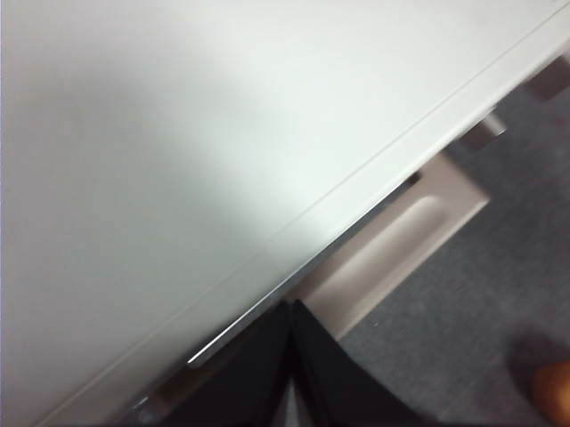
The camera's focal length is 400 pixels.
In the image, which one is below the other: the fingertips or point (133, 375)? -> Point (133, 375)
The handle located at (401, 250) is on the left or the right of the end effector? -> right
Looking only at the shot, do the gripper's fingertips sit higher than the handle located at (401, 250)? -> Nope
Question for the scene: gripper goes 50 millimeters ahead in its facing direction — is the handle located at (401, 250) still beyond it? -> Nope
